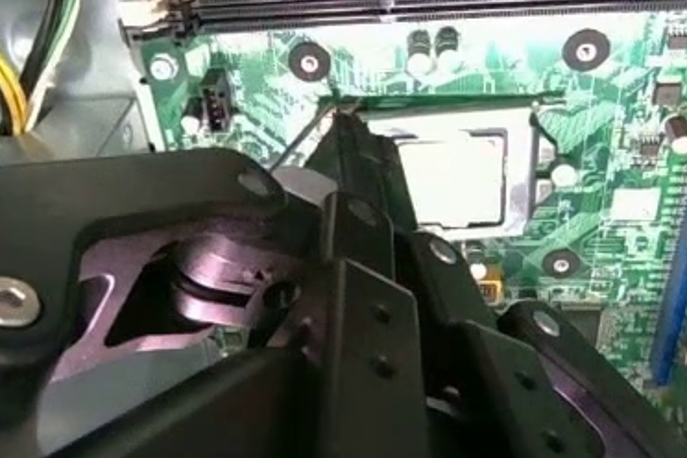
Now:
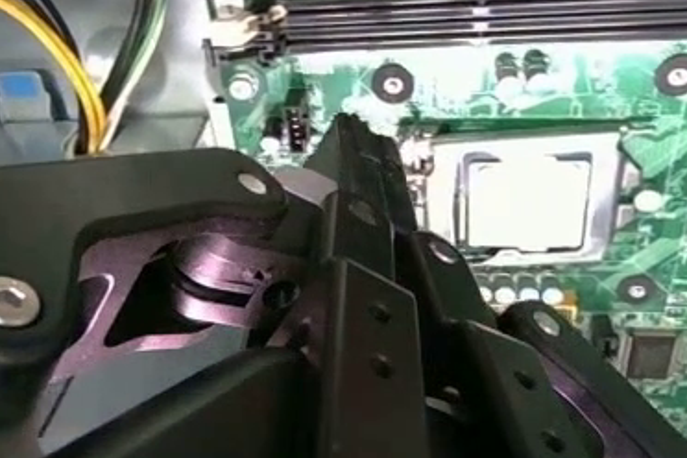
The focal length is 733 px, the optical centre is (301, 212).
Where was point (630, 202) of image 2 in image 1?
[548, 177]
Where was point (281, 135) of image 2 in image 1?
[201, 115]
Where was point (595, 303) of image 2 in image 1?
[522, 278]
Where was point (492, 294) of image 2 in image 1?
hidden
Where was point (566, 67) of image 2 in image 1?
[475, 43]
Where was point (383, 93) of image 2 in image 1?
[300, 71]
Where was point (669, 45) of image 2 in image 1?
[574, 20]
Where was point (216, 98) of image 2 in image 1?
[141, 80]
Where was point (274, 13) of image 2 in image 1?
out of view
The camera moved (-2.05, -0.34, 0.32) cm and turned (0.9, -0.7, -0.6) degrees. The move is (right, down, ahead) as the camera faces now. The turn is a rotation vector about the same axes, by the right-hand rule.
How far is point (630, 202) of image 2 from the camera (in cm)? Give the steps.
Match in image 1: (548, 177)
Lens distortion: small
With the camera's turn undone = (548, 177) rotated by (-0.9, 0.7, 0.6) degrees = (558, 191)
Shift in x = 558 - 630 = -72 px
Pixels from centre = 558 - 301 = 257 px
Depth = (focal length * move right - pixels from centre * move ahead) / shift = (733 * (-2.05) - 257 * 0.32) / (-72) = (-1502.65 - 82.24) / (-72) = -1584.89 / (-72) = 22.0 cm
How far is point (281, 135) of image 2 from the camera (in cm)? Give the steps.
Match in image 1: (201, 115)
Lens distortion: small
With the camera's turn undone = (201, 115) rotated by (-0.9, 0.7, 0.6) degrees = (211, 126)
Shift in x = 211 - 281 = -70 px
Pixels from centre = 211 - 301 = -90 px
Depth = (focal length * move right - pixels from centre * move ahead) / shift = (733 * (-2.05) - (-90) * 0.32) / (-70) = (-1502.65 - (-28.8)) / (-70) = -1473.85 / (-70) = 21.1 cm
